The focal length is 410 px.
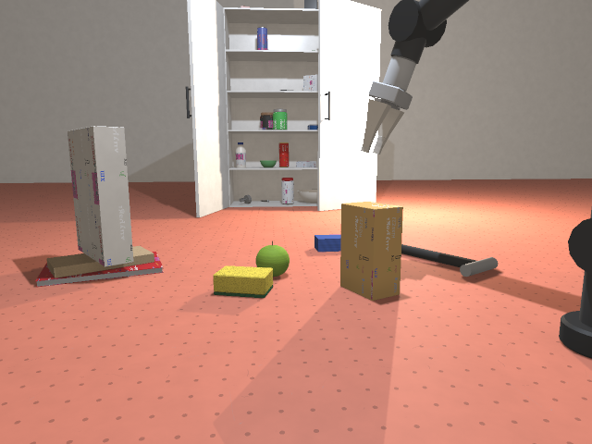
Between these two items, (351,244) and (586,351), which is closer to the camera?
(586,351)

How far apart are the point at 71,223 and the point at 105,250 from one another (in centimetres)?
91.2

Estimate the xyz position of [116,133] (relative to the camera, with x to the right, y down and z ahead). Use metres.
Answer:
(-0.366, -0.180, 0.829)

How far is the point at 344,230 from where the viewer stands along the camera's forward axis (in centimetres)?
79.7

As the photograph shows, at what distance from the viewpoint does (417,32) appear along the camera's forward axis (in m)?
0.792

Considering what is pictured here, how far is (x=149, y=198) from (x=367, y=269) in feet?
6.855

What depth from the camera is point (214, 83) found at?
1.846 metres

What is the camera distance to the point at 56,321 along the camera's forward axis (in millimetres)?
656

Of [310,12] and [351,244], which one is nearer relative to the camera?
[351,244]

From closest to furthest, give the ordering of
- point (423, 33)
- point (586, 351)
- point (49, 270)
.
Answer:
point (586, 351) < point (423, 33) < point (49, 270)

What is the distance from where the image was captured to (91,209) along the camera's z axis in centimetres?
87.5

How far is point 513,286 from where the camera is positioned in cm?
82.1

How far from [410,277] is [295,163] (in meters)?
1.489

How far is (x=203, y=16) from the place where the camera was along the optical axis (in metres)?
1.709

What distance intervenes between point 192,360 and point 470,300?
0.502 m

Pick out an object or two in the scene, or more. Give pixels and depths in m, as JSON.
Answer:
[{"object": "box", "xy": [371, 249], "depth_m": 0.731}, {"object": "hammer", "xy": [452, 260], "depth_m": 0.957}, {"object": "sponge", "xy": [243, 281], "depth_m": 0.760}]

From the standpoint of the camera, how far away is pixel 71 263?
2.880 ft

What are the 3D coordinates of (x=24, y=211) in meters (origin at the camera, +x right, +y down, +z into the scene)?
(-1.308, -0.051, 1.966)
